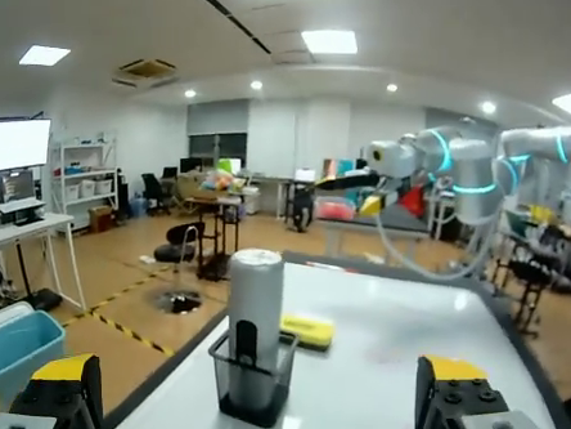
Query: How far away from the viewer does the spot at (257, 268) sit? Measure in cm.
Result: 21.7
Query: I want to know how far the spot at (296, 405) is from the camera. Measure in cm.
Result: 27.9
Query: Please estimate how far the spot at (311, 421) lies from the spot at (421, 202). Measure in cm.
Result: 465.5
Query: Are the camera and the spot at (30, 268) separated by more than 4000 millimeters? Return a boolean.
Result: false
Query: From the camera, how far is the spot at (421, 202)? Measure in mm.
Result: 4274
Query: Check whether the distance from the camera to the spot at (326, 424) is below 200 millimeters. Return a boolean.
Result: false
